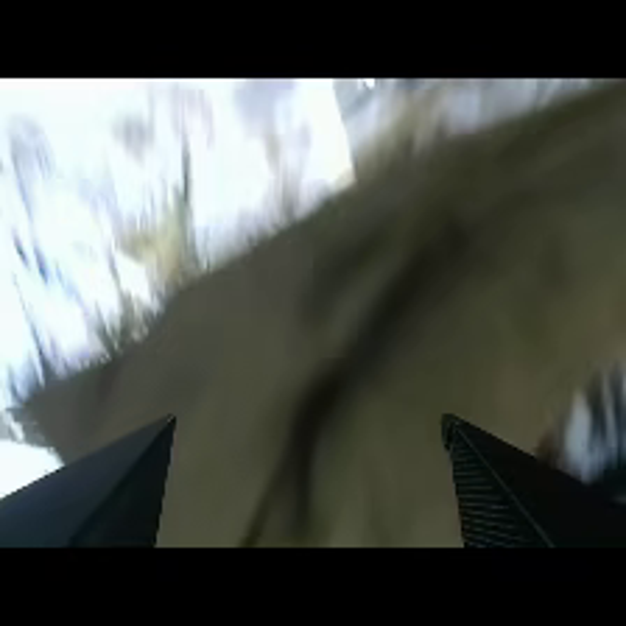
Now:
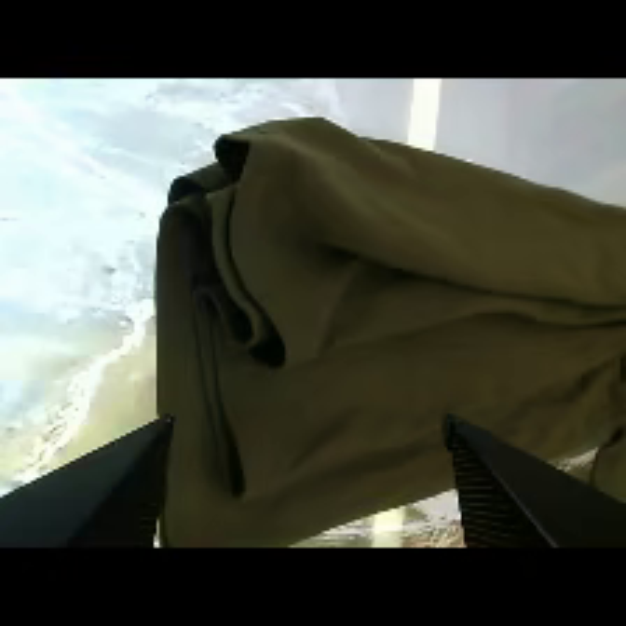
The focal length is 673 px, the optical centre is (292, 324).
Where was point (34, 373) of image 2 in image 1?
out of view
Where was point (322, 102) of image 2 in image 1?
out of view
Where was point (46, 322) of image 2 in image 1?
out of view
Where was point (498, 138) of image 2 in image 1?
out of view
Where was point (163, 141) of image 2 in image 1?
out of view
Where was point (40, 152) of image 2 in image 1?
out of view
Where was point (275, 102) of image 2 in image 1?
out of view
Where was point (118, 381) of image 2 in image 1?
out of view
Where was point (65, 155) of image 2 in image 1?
out of view
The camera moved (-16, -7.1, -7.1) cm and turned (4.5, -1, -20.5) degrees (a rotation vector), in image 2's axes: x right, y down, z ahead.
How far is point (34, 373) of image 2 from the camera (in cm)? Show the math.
In image 1: out of view, so can't triangulate
Estimated depth ≈ 27.8 cm
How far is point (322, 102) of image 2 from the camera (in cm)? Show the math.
In image 1: out of view, so can't triangulate
Estimated depth ≈ 37.7 cm
